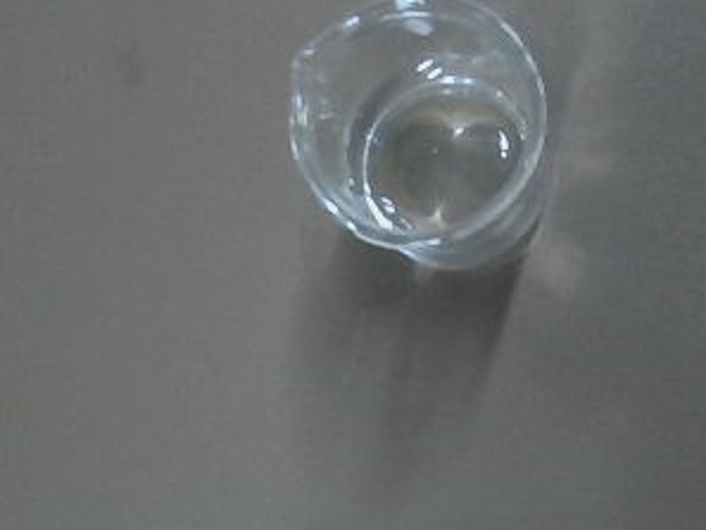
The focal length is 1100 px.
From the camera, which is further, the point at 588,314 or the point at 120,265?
the point at 120,265

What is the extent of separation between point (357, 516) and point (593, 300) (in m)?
0.078

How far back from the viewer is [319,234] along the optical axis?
27.8 cm

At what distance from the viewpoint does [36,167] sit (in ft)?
0.978

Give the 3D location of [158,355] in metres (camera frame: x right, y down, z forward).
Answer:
(-0.050, 0.023, 0.286)

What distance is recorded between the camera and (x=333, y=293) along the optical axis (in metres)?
0.276

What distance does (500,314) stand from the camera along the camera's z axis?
0.873 feet

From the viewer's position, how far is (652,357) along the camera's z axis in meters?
0.257

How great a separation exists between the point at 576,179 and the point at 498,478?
0.075m

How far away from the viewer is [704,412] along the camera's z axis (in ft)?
0.831

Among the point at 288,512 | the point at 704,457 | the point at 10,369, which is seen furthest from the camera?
the point at 10,369

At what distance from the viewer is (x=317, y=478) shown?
27.3 centimetres

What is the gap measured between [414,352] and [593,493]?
5.4 cm

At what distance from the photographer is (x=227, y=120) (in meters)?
0.287

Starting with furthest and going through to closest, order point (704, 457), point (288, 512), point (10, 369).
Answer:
point (10, 369), point (288, 512), point (704, 457)

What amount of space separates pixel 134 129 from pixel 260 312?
6.0 cm

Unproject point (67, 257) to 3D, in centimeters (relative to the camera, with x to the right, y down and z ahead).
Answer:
(-7.6, -0.2, 29.4)

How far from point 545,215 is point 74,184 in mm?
125

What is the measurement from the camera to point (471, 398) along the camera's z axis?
0.872ft

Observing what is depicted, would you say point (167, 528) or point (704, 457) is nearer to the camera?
point (704, 457)

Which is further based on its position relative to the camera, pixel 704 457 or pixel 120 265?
pixel 120 265

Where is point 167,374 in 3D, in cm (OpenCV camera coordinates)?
(-4.8, 2.8, 28.4)

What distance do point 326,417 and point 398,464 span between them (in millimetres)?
21
